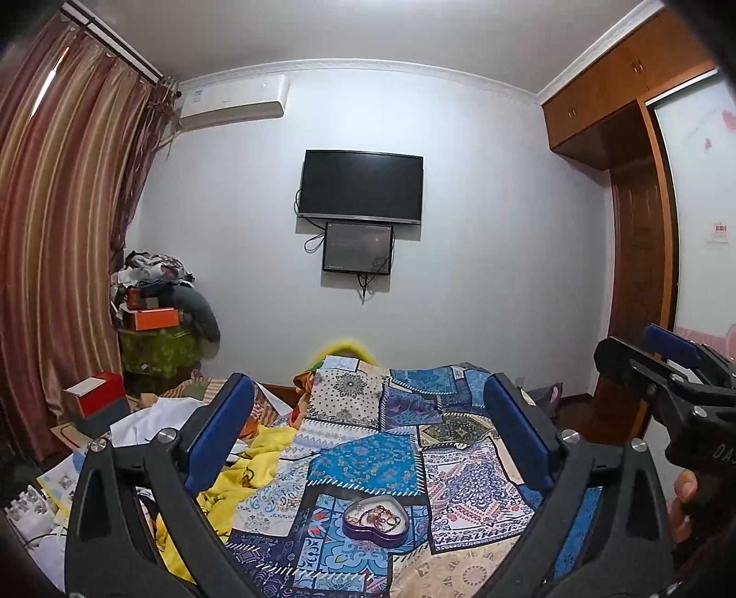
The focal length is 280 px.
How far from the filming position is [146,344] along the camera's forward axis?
121.7 cm

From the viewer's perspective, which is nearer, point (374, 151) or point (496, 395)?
point (496, 395)

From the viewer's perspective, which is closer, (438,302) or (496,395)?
(496,395)

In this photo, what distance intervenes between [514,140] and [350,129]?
3.948 ft

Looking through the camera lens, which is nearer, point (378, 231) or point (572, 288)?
point (378, 231)

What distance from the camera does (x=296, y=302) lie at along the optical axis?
5.605 ft

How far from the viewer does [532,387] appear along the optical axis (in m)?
1.82

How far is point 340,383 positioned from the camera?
2.821 feet

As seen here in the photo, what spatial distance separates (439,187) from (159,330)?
1870mm

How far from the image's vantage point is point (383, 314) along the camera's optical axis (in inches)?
68.10

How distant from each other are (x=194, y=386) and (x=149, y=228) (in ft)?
4.56

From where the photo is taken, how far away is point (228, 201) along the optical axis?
1641 millimetres

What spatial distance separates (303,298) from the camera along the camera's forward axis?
170.8 cm

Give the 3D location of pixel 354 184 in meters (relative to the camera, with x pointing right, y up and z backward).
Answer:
(-0.082, 0.663, -1.587)

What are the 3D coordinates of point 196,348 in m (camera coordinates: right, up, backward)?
(-1.132, -0.344, -1.592)

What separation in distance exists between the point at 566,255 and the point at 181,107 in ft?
10.65

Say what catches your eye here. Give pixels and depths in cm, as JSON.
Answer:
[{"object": "purple heart-shaped tin", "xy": [376, 522], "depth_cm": 32.3}, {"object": "patchwork bedspread", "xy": [368, 460], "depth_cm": 51.3}, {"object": "dark television", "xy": [361, 186], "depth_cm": 158.9}]

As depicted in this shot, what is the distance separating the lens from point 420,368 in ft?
5.80
